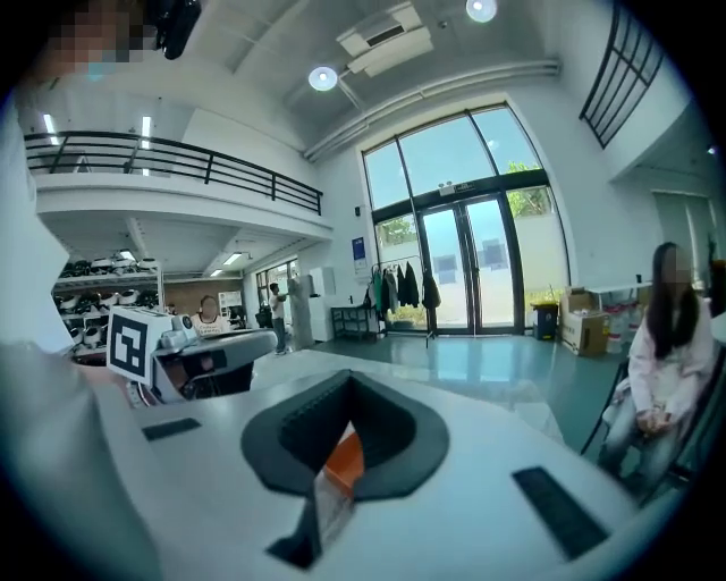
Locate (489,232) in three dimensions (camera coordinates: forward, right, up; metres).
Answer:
(2.394, 2.287, 0.986)

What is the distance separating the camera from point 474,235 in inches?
100.52

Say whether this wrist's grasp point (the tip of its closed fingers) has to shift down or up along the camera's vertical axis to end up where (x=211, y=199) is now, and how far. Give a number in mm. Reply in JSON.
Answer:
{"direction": "up", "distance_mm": 1398}

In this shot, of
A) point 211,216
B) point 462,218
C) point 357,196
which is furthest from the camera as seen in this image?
point 357,196

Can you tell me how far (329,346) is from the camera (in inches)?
132.32

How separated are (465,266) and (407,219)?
1434 millimetres

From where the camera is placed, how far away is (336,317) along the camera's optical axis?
3.85 m

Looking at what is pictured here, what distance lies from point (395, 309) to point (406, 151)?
11.083 ft

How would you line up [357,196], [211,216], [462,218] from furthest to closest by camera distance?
[357,196]
[462,218]
[211,216]

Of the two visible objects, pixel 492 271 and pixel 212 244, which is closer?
pixel 492 271

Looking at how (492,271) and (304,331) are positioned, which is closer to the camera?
(492,271)

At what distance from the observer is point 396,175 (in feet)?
10.62

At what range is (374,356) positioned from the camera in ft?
8.53

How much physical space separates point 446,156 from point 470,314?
3081mm

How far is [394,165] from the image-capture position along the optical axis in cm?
323.0

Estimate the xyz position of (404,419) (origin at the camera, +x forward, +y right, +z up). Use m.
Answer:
(0.108, 0.037, -0.097)

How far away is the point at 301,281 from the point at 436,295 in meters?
3.08

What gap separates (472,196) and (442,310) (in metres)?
2.14

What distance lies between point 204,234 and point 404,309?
4457 mm

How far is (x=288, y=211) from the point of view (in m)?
2.99

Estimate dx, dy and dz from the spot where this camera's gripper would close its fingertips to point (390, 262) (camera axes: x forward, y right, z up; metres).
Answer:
(3.195, 0.706, 0.589)

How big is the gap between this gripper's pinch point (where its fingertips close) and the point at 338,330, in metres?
3.88

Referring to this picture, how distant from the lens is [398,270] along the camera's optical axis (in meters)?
3.05

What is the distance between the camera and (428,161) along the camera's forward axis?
9.250 ft

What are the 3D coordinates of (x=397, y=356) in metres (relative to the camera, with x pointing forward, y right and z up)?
(2.488, 0.651, -1.032)

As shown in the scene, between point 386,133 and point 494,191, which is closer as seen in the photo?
point 494,191

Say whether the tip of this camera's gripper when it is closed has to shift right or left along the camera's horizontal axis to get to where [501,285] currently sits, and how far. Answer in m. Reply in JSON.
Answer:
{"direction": "right", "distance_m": 2.478}
